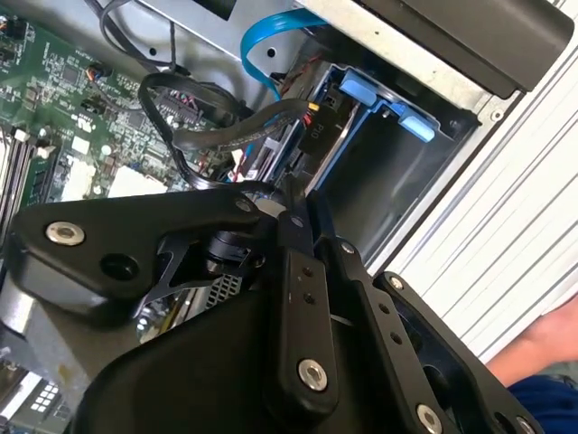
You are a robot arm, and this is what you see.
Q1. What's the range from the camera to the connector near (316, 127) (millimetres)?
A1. The camera is 164mm from the connector near (316, 127).

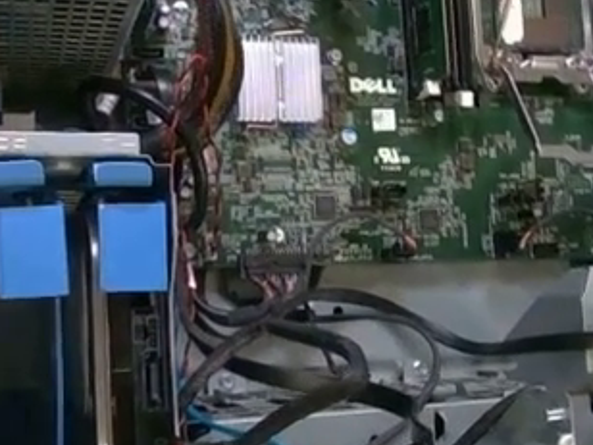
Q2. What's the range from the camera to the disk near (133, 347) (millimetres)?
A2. The camera is 222mm from the disk near (133, 347).

